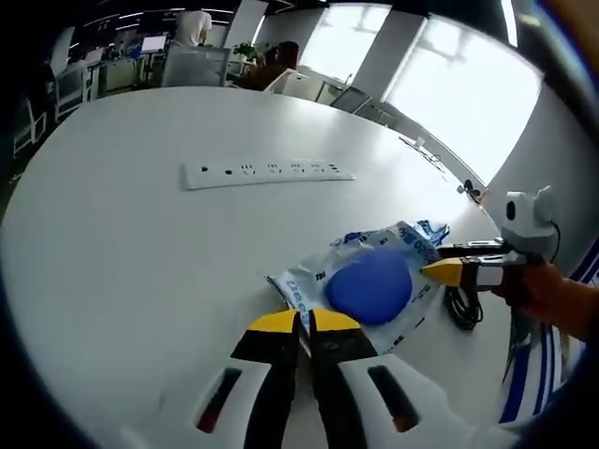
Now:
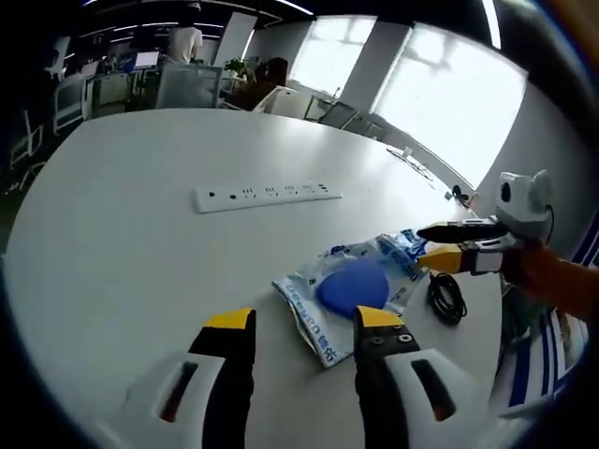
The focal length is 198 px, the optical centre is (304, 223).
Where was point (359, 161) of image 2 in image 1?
[372, 146]
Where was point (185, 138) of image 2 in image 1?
[185, 114]
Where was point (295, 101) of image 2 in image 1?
[305, 86]
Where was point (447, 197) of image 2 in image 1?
[460, 191]
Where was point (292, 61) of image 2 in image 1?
[303, 46]
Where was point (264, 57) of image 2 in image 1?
[274, 42]
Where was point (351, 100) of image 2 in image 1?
[363, 86]
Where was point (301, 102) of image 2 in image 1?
[312, 87]
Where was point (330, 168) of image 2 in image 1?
[342, 149]
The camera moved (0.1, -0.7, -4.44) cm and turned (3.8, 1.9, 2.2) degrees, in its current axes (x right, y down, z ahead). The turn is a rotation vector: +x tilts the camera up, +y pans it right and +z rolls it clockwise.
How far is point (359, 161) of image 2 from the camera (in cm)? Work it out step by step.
Match in image 1: (372, 146)
Lens distortion: too large to triangulate
Depth ~ 69.4 cm
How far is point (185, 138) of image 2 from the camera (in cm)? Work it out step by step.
Match in image 1: (185, 114)
Lens distortion: too large to triangulate
Depth ~ 38.3 cm
